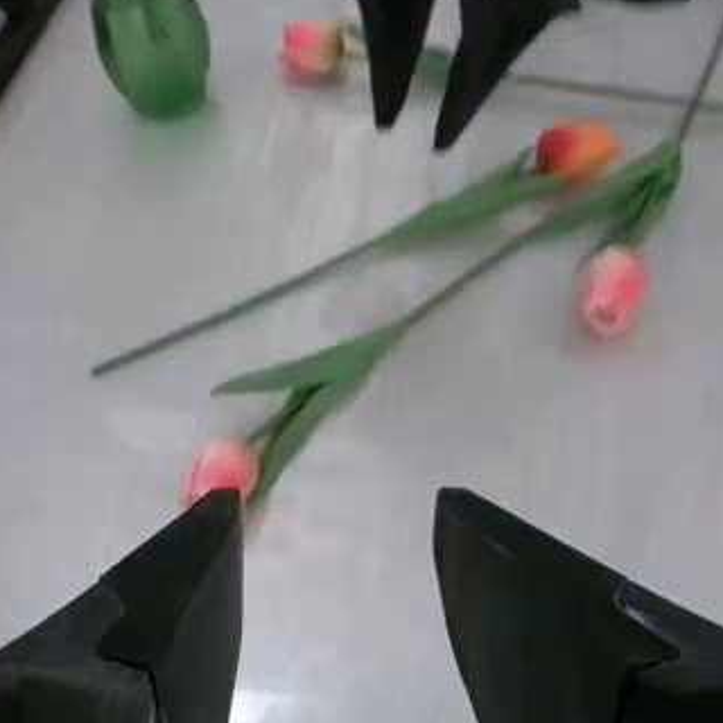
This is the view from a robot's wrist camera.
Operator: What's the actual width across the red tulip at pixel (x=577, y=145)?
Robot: Roughly 1.7 inches
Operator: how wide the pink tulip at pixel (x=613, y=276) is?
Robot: Roughly 1.2 inches
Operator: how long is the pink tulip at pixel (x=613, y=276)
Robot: Roughly 1.8 inches
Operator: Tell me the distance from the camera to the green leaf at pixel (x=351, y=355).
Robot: Roughly 14.8 inches
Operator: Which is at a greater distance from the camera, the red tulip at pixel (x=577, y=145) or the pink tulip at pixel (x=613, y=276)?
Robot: The red tulip
